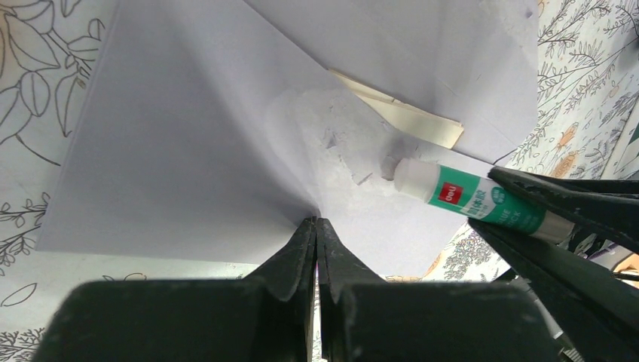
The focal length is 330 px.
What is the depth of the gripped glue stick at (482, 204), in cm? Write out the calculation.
Actual size ≈ 1.9 cm
Endpoints: (478, 219), (490, 179)
Apparent size = √((490 − 478)² + (219 − 179)²) = 42 px
Depth = focal length × actual size / apparent size = 330 × 1.9 / 42 = 14.9 cm
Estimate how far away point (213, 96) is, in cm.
10.0
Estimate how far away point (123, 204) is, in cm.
10.4
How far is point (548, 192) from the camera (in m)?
0.124
